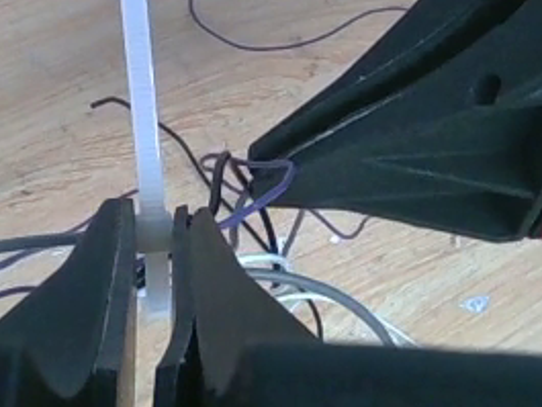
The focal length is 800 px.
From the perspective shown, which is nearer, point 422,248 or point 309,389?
point 309,389

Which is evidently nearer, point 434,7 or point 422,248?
point 434,7

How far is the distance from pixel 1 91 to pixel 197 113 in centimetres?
11.6

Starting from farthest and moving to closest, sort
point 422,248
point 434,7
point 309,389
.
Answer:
1. point 422,248
2. point 434,7
3. point 309,389

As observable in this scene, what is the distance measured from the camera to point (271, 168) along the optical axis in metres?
0.248

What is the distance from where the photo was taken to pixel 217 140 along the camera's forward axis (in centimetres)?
46.9

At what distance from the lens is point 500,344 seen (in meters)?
0.471

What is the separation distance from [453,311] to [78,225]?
8.41 inches

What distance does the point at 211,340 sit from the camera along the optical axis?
0.277 ft

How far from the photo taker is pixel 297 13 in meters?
0.505

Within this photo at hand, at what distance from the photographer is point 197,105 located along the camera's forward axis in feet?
1.550

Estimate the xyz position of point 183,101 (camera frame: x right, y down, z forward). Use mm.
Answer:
(-53, -61, 471)

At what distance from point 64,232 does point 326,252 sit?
14.7 cm

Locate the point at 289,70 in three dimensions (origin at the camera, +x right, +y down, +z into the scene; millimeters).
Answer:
(10, -82, 492)

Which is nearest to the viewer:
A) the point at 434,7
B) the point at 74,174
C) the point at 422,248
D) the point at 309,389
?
the point at 309,389

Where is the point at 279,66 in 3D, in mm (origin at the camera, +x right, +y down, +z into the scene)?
(4, -84, 492)

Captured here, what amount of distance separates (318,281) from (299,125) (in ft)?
0.727

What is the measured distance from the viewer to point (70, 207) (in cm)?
43.8

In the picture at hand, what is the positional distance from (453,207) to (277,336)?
0.582 feet

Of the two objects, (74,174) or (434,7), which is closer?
(434,7)

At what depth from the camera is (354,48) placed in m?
0.507

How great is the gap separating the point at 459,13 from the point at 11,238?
29.0 centimetres

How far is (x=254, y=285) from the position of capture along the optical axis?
102 millimetres
